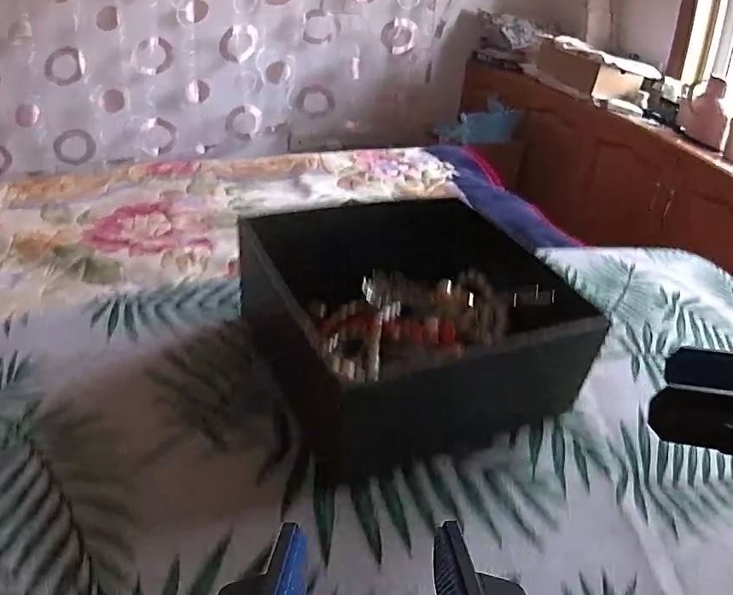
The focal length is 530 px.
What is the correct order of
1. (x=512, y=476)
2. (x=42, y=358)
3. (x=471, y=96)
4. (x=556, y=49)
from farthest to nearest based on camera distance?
(x=471, y=96), (x=556, y=49), (x=42, y=358), (x=512, y=476)

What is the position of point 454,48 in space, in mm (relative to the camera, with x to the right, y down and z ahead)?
(365, -1097, 2075)

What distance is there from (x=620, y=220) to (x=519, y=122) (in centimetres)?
57.8

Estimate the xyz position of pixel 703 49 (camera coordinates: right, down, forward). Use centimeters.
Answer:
(125.7, -104.2, 156.0)

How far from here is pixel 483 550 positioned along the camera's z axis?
0.558ft

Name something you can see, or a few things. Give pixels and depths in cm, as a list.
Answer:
- leaf-print cover [32, 493]: 16.8 cm
- cluttered wooden cabinet [672, 169]: 131.3 cm
- black open box [459, 373]: 17.6 cm
- floral quilt [101, 228]: 97.8 cm

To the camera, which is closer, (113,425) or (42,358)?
(113,425)

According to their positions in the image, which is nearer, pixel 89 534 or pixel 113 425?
pixel 89 534

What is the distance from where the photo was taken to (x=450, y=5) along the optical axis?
194.2 centimetres

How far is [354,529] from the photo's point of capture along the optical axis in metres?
0.174

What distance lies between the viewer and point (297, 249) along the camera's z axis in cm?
26.4

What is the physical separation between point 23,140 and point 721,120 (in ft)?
7.729

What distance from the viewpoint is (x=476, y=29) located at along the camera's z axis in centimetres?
205.0

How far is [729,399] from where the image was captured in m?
0.126

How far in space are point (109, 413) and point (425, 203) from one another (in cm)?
19.3

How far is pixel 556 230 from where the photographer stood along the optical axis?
3.776 feet

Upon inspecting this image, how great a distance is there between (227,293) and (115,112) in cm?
179.1

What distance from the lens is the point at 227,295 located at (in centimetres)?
29.2
